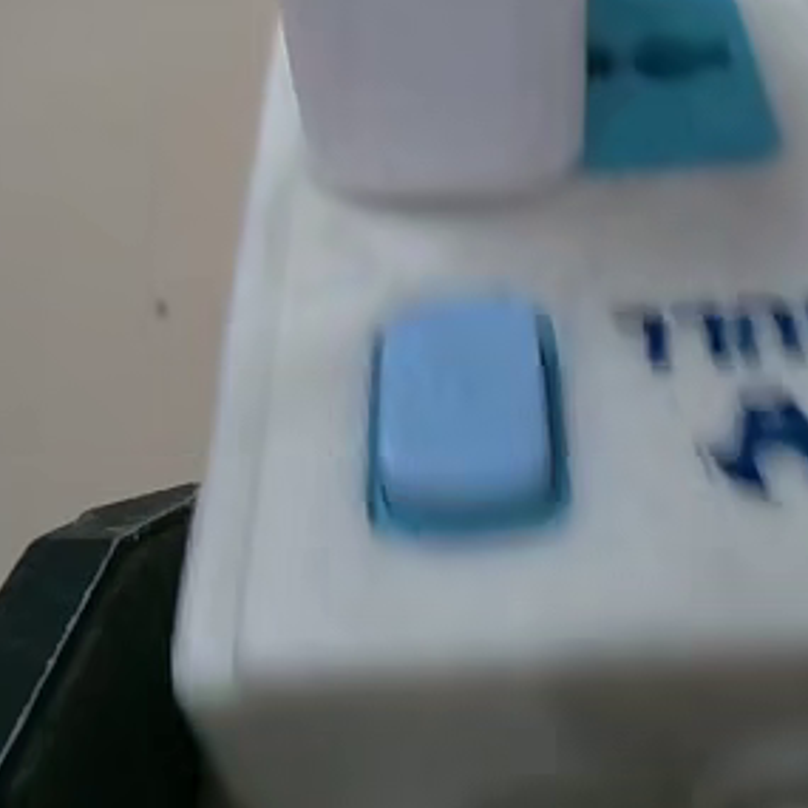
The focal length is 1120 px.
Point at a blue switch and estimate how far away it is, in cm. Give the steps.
Pixel: (466, 415)
Edges: (369, 413), (557, 413)
Size in pixels = 557 - 369 = 188 px
True size ≈ 1.3 cm
Distance from the camera = focal length * true size / size in pixels = 1120 * 1.3 / 188 = 7.7 cm
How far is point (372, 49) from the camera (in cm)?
9.2
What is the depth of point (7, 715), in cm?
6.1
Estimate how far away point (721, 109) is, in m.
0.097
